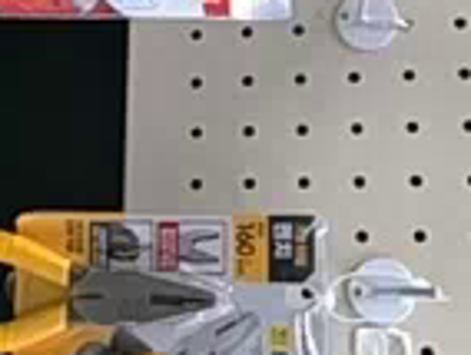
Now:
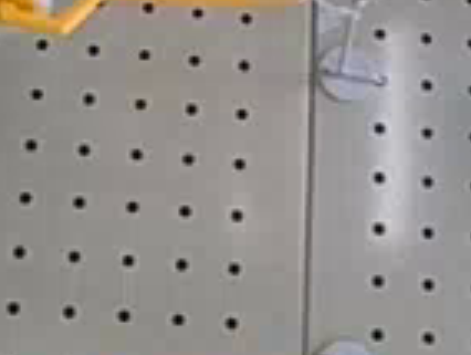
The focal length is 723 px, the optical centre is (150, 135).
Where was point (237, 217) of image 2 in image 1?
out of view
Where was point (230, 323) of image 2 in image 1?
out of view
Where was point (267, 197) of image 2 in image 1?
out of view
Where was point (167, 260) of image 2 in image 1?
out of view
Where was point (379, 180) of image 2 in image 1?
out of view
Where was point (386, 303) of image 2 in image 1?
out of view
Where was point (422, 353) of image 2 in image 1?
out of view
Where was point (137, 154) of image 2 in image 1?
out of view
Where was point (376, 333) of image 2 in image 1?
out of view
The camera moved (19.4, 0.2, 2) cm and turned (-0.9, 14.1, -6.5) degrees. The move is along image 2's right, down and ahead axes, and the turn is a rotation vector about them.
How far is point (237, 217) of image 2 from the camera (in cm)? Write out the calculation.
Match in image 1: out of view, so can't triangulate
Depth ≈ 40.3 cm
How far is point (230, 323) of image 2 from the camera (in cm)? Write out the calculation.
Match in image 1: out of view, so can't triangulate
Depth ≈ 38.9 cm
